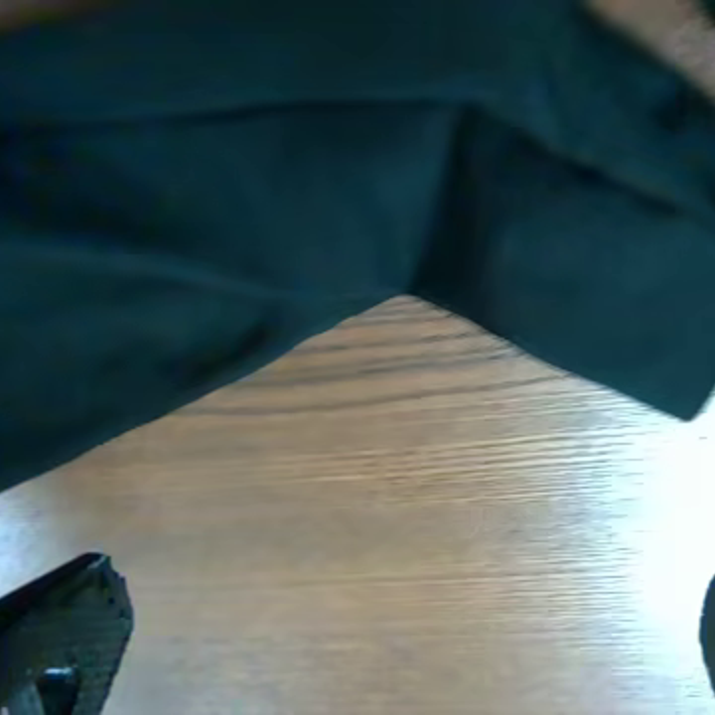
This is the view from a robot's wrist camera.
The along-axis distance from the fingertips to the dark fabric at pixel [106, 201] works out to 12.0 cm.
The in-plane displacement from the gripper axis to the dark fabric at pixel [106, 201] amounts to 9.3 cm to the left and 3.4 cm up.
